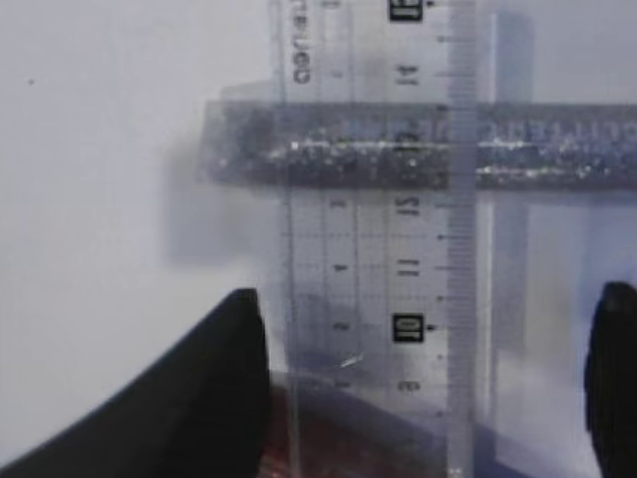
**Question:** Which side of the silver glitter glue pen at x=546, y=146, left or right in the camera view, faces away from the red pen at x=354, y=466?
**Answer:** Right

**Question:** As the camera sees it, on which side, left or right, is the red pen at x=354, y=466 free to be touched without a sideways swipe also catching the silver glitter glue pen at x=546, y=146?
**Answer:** Left

